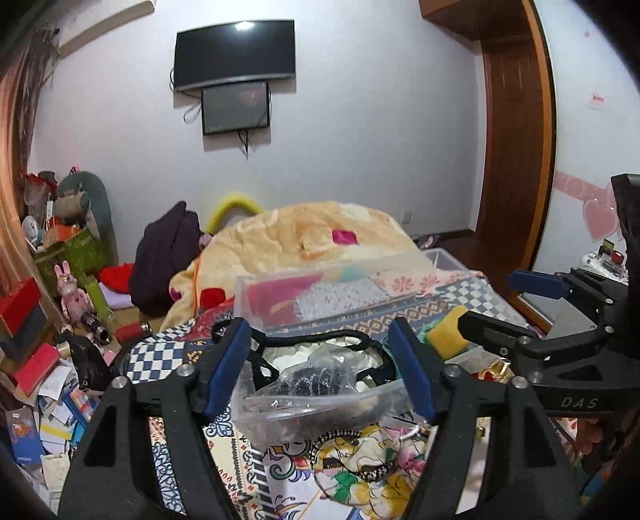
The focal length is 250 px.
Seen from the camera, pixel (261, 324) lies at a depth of 278 mm.
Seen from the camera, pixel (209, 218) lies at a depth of 1455 mm.
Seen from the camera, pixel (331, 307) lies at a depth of 300 mm.
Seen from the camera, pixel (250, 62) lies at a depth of 1045 mm.
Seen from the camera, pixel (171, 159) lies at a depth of 1216 mm.
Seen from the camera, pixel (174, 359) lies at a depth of 239 mm.
